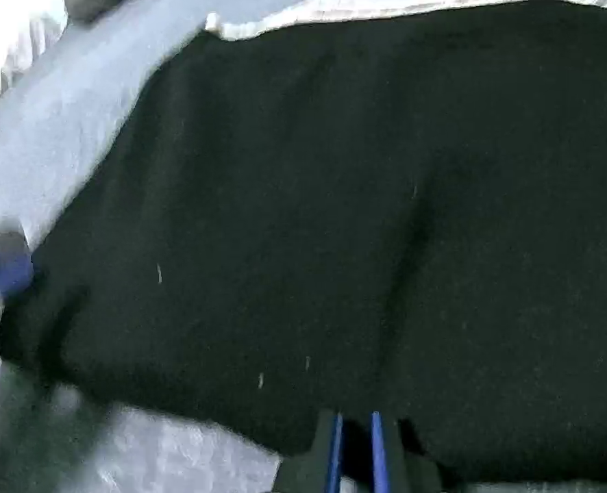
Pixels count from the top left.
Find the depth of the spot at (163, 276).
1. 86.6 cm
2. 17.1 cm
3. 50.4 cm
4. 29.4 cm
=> 2. 17.1 cm
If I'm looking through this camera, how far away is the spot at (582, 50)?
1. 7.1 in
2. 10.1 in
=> 1. 7.1 in
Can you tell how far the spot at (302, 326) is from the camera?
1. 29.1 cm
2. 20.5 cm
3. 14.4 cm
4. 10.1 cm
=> 3. 14.4 cm
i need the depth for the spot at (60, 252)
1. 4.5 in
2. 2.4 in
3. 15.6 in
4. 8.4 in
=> 4. 8.4 in
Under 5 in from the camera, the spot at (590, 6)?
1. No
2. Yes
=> 1. No
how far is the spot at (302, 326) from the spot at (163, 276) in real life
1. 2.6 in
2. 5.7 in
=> 1. 2.6 in
